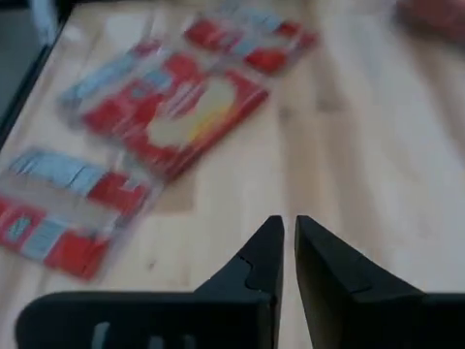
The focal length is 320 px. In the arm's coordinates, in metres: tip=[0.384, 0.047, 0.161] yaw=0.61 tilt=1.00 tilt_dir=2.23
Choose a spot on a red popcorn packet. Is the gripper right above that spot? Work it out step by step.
Red popcorn packet: pixel (53, 209)
Spot straight below the gripper: (292, 328)
Offset right in the image ≈ -0.225 m
Offset up in the image ≈ 0.105 m
Image right, in the arm's axes = (cos(yaw), sin(yaw)) = (cos(0.61), sin(0.61)) = (0.820, 0.573)
Image up, in the arm's axes = (-sin(yaw), cos(yaw)) = (-0.573, 0.820)
Move = offset right × image right + offset up × image up = -0.225 × (0.820, 0.573) + 0.105 × (-0.573, 0.820) = (-0.245, -0.043) m
New position = tip + move = (0.384, 0.047) + (-0.245, -0.043) = (0.139, 0.004) m
Length of the move = √((-0.245)² + (-0.043)²) = 0.249 m
Lined up (within 0.02 m)? 0.249 ≥ 0.02, so no
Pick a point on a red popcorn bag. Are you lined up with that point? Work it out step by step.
Red popcorn bag: pixel (240, 30)
Spot straight below the gripper: (292, 328)
Offset right in the image ≈ -0.050 m
Offset up in the image ≈ 0.367 m
Image right, in the arm's axes = (cos(yaw), sin(yaw)) = (cos(0.61), sin(0.61)) = (0.820, 0.573)
Image up, in the arm's axes = (-sin(yaw), cos(yaw)) = (-0.573, 0.820)
Move = offset right × image right + offset up × image up = -0.050 × (0.820, 0.573) + 0.367 × (-0.573, 0.820) = (-0.251, 0.272) m
New position = tip + move = (0.384, 0.047) + (-0.251, 0.272) = (0.133, 0.319) m
Length of the move = √((-0.251)² + 0.272²) = 0.370 m
Lined up (within 0.02 m)? 0.370 ≥ 0.02, so no
